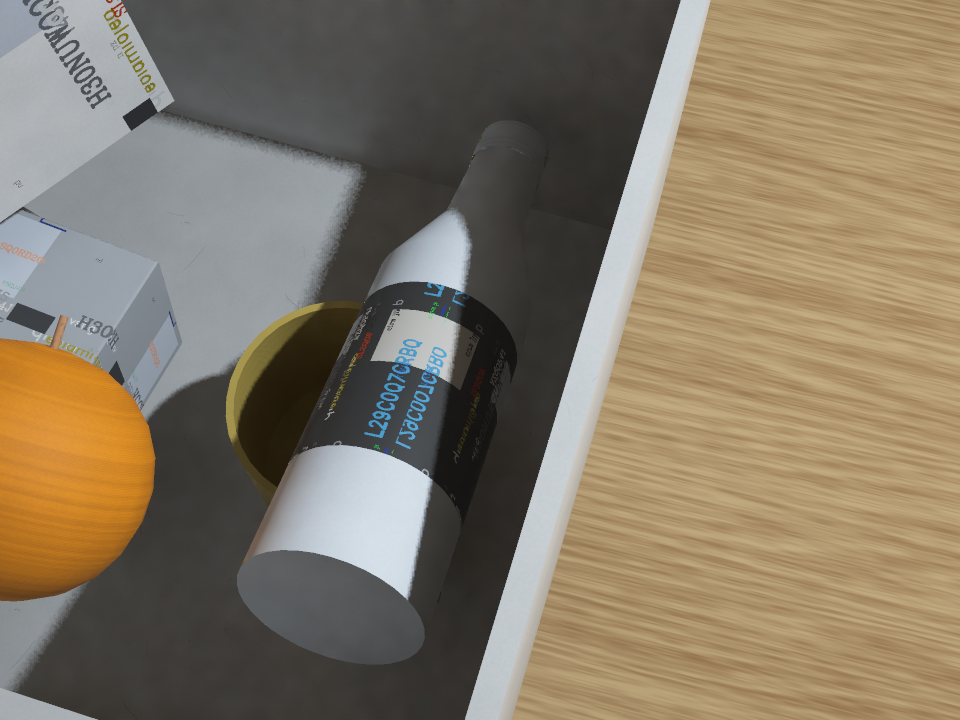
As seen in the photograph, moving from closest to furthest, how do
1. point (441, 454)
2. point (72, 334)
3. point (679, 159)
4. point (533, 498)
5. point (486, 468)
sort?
1. point (533, 498)
2. point (441, 454)
3. point (72, 334)
4. point (486, 468)
5. point (679, 159)

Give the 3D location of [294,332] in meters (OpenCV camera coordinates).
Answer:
(-0.075, -0.011, 0.514)

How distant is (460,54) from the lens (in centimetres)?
51.4

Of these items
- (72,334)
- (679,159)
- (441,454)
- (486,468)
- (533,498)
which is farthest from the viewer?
(679,159)

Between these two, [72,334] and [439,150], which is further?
[439,150]

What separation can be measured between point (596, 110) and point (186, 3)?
180 millimetres

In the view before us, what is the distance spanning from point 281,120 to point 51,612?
9.72 inches

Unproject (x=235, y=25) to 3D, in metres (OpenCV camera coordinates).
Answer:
(-0.104, -0.143, 0.544)

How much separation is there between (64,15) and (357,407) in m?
0.150

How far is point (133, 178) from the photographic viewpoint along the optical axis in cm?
62.0

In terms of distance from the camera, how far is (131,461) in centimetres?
37.2

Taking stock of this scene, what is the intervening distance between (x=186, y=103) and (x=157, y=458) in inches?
6.97

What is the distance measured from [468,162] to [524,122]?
5.2 cm

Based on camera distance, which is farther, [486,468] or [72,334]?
[486,468]

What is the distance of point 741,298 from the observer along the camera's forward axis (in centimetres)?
59.8

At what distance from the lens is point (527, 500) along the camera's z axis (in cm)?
55.9

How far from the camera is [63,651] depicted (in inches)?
21.07

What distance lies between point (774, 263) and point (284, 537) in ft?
1.049

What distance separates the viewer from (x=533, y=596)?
12.80 inches

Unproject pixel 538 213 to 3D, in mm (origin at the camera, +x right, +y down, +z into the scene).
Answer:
(28, -70, 612)

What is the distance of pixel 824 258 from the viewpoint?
0.605m

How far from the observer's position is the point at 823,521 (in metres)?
0.557

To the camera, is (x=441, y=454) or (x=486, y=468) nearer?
(x=441, y=454)
